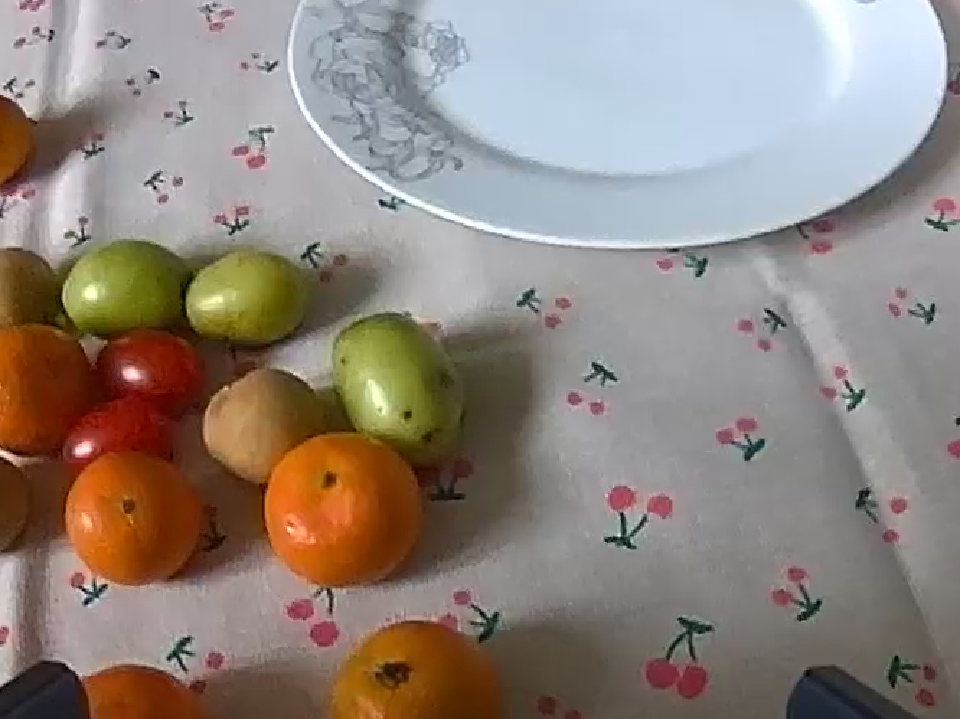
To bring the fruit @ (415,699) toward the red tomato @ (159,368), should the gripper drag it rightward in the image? no
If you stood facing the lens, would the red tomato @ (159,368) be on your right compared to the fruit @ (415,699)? yes
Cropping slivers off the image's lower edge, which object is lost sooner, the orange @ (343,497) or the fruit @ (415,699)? the fruit
